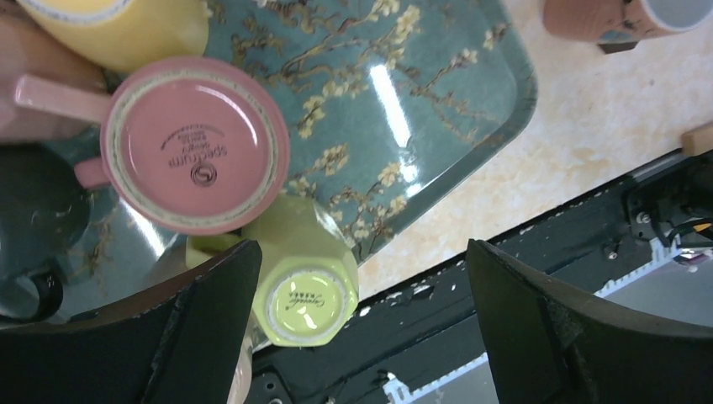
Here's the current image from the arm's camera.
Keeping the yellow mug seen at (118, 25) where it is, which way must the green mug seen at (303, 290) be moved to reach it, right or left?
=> left
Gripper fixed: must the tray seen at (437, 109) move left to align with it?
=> yes
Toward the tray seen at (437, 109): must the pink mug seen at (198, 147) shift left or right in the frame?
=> right
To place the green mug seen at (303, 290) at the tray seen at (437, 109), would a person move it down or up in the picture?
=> up
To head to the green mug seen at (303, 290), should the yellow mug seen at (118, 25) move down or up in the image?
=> down
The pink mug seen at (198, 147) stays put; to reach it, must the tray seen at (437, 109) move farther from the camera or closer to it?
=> closer
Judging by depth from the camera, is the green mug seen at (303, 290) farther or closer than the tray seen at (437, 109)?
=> closer
